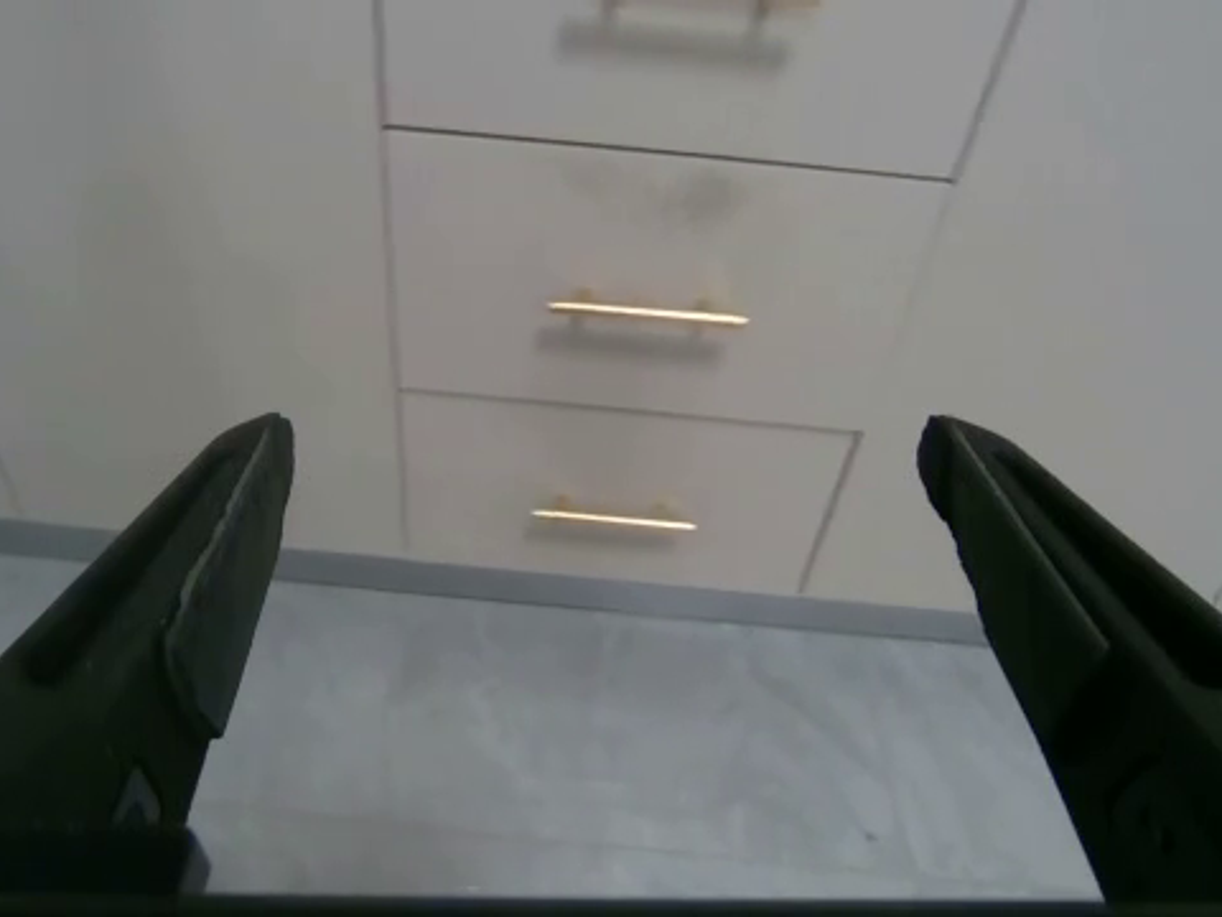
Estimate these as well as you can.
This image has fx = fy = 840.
1. Could you tell me how long the drawer at (739, 480) is in the real world in metres? Tell me briefly.
close to 0.415 m
2. Let me know the depth of the gold handle at (558, 513). (Unit: metres) Tell me briefly.
It's roughly 0.839 m from the lens.
